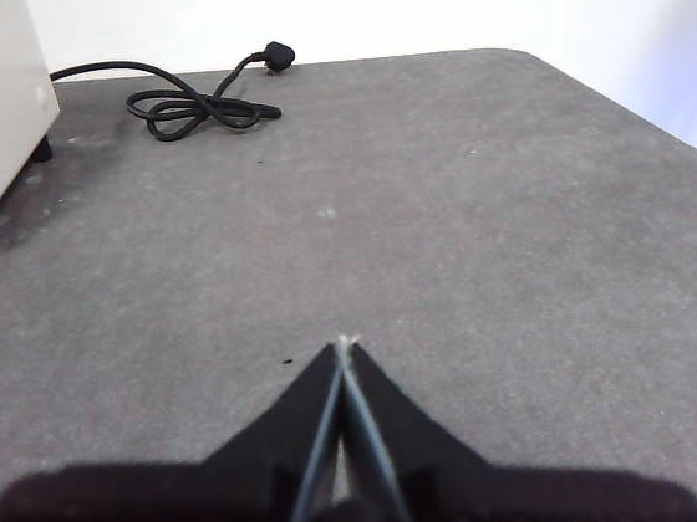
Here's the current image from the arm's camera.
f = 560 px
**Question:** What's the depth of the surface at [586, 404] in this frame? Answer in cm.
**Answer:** Estimated at 26.6 centimeters.

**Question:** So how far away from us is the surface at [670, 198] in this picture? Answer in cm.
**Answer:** About 42.0 centimeters.

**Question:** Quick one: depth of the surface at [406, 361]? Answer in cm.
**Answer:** Roughly 28.9 centimeters from the viewpoint.

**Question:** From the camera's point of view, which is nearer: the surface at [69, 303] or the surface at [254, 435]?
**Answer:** Going with the surface at [254, 435].

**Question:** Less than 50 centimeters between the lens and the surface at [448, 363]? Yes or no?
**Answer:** yes

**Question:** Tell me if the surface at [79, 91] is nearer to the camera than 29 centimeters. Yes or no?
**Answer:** no

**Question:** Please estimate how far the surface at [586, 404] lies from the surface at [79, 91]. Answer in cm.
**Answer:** 62.8 centimeters

